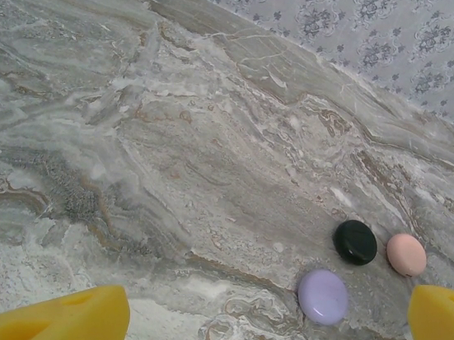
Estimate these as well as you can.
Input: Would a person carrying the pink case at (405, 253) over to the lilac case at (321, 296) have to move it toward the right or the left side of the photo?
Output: Left
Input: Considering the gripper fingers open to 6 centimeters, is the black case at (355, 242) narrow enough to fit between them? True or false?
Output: True
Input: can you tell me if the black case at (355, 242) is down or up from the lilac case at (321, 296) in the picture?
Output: Up
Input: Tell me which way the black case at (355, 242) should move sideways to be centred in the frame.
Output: Left
